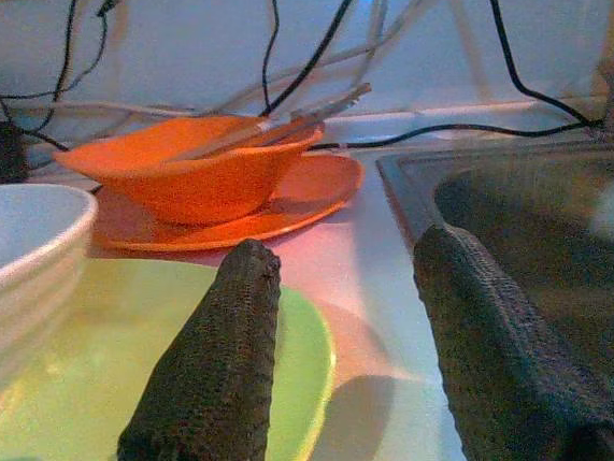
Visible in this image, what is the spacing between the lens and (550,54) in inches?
17.61

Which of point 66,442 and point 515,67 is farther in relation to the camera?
point 515,67

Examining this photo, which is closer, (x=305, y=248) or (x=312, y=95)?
(x=305, y=248)

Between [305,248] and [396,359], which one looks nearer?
[396,359]

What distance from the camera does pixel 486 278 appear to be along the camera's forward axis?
0.075m

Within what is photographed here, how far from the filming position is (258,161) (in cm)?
26.4

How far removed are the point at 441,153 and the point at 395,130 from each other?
7.1 centimetres

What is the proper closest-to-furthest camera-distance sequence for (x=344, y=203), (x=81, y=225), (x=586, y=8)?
1. (x=81, y=225)
2. (x=344, y=203)
3. (x=586, y=8)

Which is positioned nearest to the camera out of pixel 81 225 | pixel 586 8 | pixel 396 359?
pixel 81 225

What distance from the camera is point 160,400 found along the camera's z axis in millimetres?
61

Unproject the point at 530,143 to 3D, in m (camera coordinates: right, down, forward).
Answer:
(0.234, -0.091, 0.446)

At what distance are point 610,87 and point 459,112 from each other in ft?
0.457

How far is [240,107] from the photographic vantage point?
478 millimetres

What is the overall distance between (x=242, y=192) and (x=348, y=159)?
0.130 meters

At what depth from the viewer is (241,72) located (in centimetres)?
46.8

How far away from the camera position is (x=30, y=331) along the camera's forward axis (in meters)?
0.128

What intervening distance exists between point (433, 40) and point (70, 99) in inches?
16.03

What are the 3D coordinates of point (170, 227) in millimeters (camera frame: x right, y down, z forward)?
(-96, -2, 307)

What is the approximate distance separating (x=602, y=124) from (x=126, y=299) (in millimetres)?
479

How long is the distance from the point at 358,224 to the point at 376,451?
181 mm

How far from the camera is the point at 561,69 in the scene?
45.2 centimetres

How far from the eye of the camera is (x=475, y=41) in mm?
445

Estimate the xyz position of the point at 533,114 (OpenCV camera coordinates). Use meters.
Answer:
(0.246, -0.126, 0.461)
